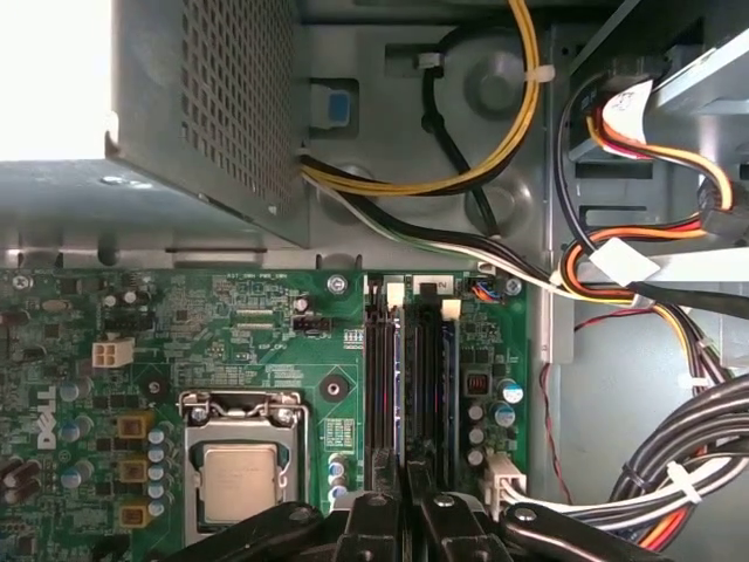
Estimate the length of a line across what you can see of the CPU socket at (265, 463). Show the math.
Physical span ≈ 5.1 cm
Edges: (184, 467), (309, 462)
Apparent span = √((309 − 184)² + (467 − 462)²) = 125 px
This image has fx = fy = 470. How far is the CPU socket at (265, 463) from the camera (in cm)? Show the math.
Distance from the camera = focal length × physical span ÷ apparent span = 470 × 5.1 ÷ 125 = 19.2 cm
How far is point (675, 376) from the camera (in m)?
0.205
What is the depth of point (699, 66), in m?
0.116
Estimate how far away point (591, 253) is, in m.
0.134
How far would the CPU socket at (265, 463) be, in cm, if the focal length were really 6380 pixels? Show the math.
Distance from the camera = focal length × physical span ÷ apparent span = 6380 × 5.1 ÷ 125 = 260.3 cm
